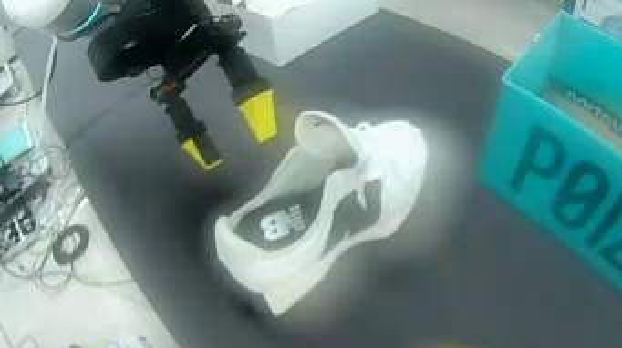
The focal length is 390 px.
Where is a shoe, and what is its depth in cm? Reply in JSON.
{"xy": [342, 192], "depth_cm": 35.7}
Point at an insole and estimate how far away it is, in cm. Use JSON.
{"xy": [278, 223], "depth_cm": 38.5}
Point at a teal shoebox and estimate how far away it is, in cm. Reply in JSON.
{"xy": [606, 150], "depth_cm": 26.2}
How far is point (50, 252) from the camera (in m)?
1.511
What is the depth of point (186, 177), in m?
0.535
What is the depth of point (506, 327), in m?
0.343
